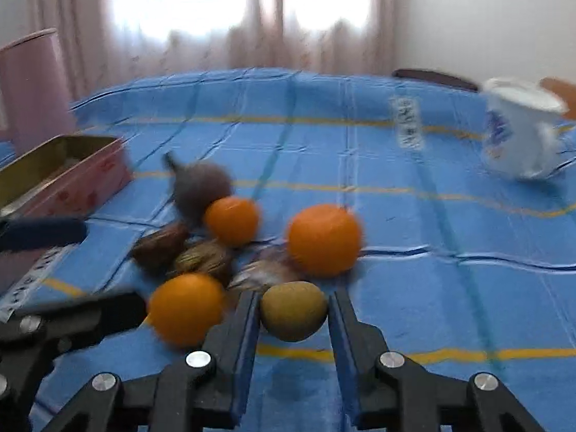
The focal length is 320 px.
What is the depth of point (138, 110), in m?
0.465
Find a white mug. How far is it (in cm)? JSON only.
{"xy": [521, 144], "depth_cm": 26.4}
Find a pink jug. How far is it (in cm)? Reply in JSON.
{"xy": [34, 86], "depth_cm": 37.0}
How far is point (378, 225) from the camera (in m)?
0.224
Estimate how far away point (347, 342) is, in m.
0.089
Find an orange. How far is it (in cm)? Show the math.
Position in the image: (323, 235)
Edges: (287, 240), (361, 240)
Apparent size = 361 − 287 = 74 px
Physical size ≈ 4.3 cm
Depth = focal length × physical size / apparent size = 320 × 4.3 / 74 = 18.6 cm
